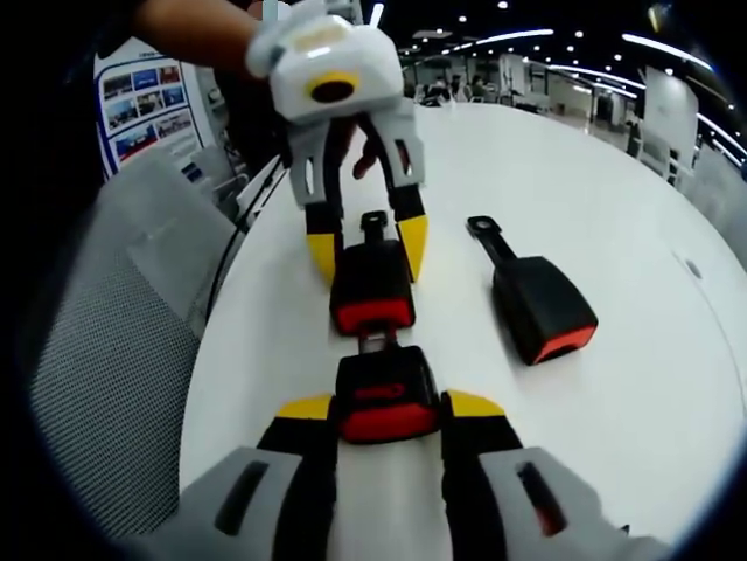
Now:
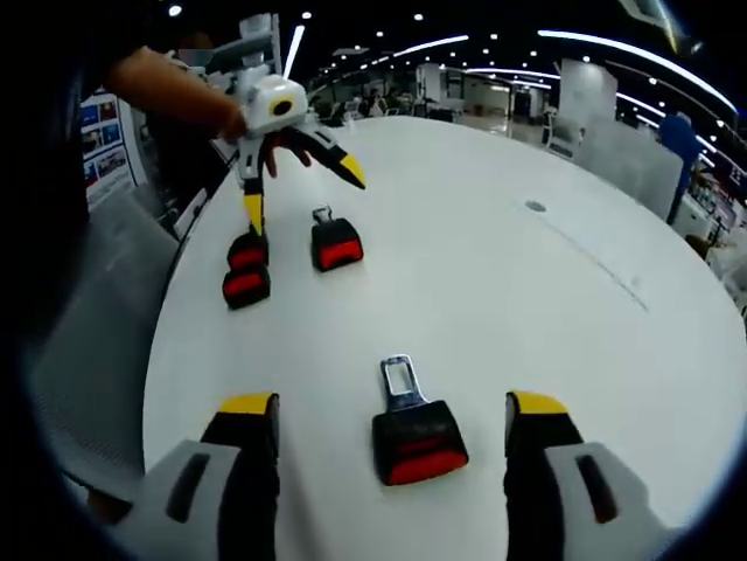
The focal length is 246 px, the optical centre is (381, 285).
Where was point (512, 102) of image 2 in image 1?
[595, 105]
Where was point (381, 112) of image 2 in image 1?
[465, 99]
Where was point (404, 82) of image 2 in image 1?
[486, 71]
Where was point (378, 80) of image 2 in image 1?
[461, 66]
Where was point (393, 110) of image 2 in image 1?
[478, 99]
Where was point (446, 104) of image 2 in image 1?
[531, 99]
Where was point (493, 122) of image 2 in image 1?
[577, 124]
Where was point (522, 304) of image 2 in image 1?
out of view
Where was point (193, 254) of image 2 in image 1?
[257, 254]
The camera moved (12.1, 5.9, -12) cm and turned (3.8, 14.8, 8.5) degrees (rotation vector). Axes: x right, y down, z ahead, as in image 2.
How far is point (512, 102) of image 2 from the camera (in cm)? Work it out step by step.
Match in image 1: (595, 105)
Lens distortion: too large to triangulate
Depth ≈ 388.6 cm
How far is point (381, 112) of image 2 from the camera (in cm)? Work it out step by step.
Match in image 1: (465, 99)
Lens distortion: too large to triangulate
Depth ≈ 466.6 cm
